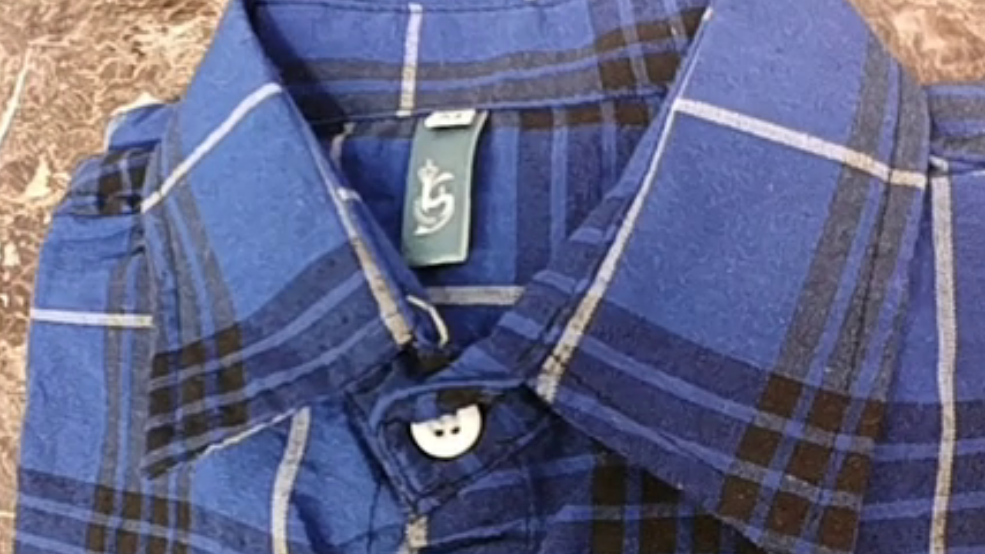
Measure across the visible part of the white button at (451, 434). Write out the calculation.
Physical size ≈ 1.2 cm
Opposite edges: (419, 445), (480, 425)
Size in the image = √((480 - 419)² + (445 - 425)²) = 64 px
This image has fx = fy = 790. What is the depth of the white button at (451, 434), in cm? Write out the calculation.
Distance from the camera = focal length × physical size / size in the image = 790 × 1.2 / 64 = 14.8 cm
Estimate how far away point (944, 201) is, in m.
0.12
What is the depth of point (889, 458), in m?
0.12
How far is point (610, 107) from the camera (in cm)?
15.5
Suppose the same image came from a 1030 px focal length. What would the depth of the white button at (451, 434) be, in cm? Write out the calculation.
Distance from the camera = focal length × physical size / size in the image = 1030 × 1.2 / 64 = 19.3 cm
